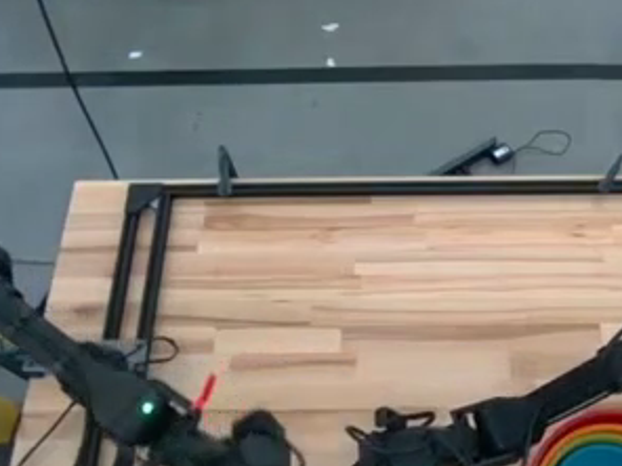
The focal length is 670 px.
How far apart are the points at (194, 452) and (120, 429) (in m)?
0.09
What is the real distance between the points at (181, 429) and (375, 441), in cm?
24.3
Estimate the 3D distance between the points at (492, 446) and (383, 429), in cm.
17.9
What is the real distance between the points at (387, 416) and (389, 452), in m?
0.08
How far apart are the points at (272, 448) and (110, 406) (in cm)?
18.4
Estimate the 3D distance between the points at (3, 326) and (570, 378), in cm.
59.4
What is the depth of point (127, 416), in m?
0.70
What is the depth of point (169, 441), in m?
0.71
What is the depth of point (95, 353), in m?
0.89
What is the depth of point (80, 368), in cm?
69.3
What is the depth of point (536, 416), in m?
0.77
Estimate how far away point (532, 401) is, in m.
0.78
